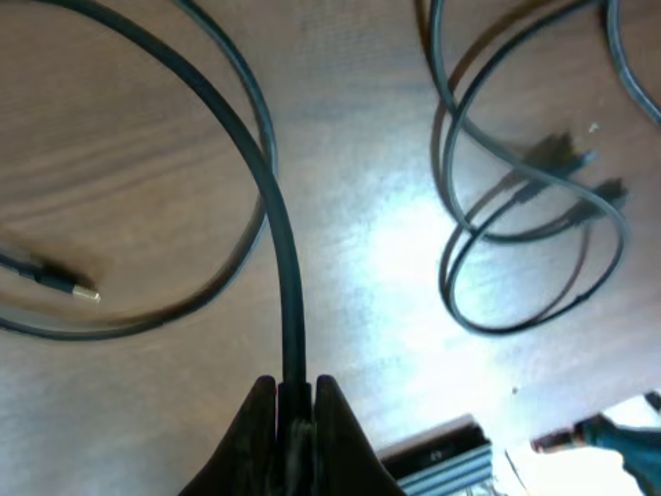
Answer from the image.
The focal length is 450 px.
**Question:** What's the range from the camera to point (625, 219) in centimetres?
**Answer:** 34.7 cm

**Question:** Which is closest to the camera between point (543, 210) and point (613, 419)?
**Answer:** point (543, 210)

**Question:** Point (393, 66) and point (43, 142): which of them is farther from the lens?
**Answer:** point (393, 66)

